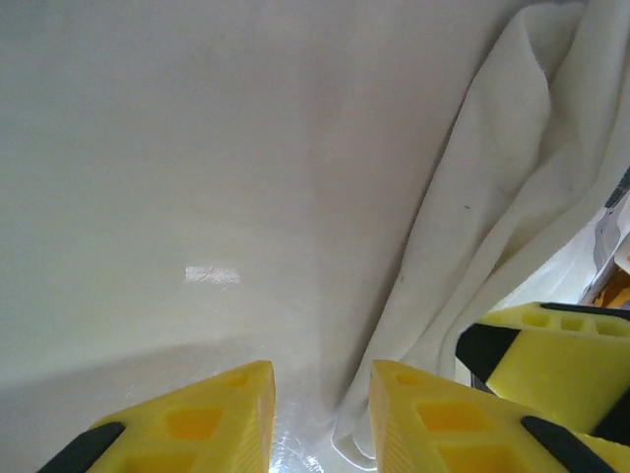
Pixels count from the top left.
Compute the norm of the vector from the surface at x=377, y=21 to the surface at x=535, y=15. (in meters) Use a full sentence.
The distance from the surface at x=377, y=21 to the surface at x=535, y=15 is 0.077 meters.
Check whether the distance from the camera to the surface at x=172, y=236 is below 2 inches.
No.
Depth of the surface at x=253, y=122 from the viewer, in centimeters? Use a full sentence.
Seen from the camera, the surface at x=253, y=122 lies at a depth of 8.6 centimeters.
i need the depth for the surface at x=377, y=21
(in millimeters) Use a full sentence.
The distance from the camera to the surface at x=377, y=21 is 95 millimeters.
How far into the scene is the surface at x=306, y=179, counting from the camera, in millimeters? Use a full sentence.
Relative to the camera, the surface at x=306, y=179 sits at a depth of 104 millimeters.
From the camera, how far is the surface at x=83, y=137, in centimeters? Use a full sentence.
Relative to the camera, the surface at x=83, y=137 sits at a depth of 6.7 centimeters.
